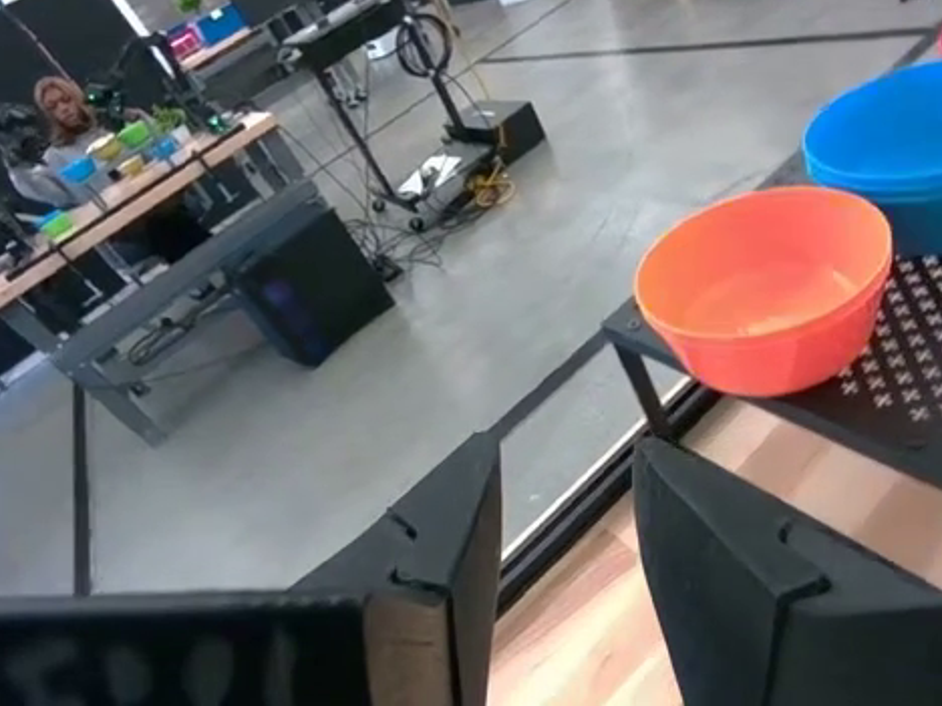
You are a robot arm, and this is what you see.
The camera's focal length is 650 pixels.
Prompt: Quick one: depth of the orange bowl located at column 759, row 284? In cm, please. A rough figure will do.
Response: about 36 centimeters

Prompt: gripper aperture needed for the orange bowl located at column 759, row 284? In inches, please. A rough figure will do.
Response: about 4 inches

